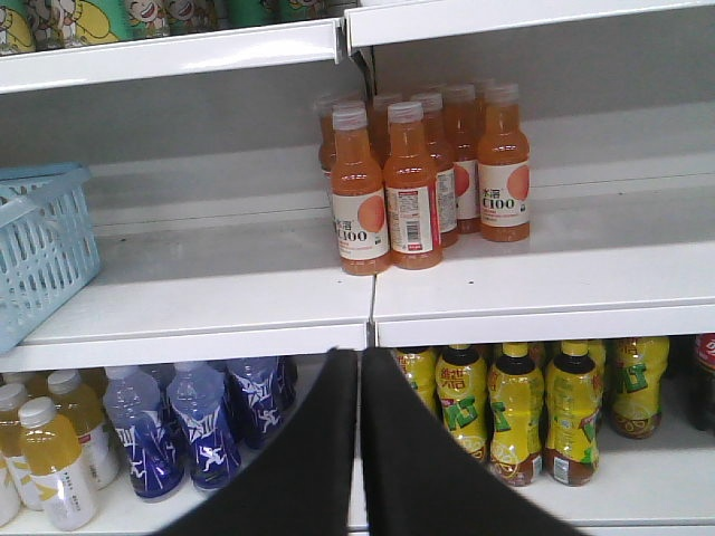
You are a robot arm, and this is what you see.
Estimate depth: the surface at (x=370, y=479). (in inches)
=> 3.7 in
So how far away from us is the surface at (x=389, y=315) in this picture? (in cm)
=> 58.6 cm
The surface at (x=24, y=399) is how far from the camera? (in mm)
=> 745 mm
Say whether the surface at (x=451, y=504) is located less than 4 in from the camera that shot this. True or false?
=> True
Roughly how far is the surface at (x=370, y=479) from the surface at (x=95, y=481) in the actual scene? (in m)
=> 0.829 m
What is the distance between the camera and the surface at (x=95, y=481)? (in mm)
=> 782 mm
